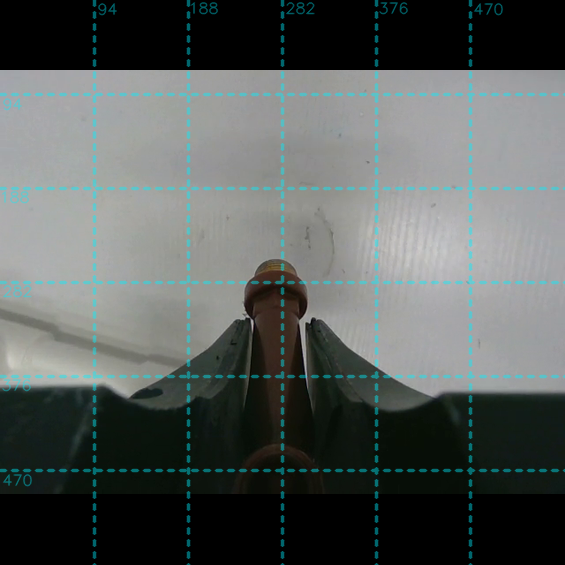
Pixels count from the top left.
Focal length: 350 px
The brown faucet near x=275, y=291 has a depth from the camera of 14 centimeters.
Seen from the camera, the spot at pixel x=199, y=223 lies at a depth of 25 centimeters.
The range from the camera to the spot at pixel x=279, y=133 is 23 centimeters.
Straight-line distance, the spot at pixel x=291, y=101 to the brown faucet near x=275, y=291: 15 centimeters.
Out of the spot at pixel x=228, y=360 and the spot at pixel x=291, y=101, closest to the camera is the spot at pixel x=228, y=360.
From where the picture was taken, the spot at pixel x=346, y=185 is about 23 centimeters away.
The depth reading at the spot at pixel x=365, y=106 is 22 centimeters.
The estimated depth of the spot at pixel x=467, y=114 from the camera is 21 centimeters.
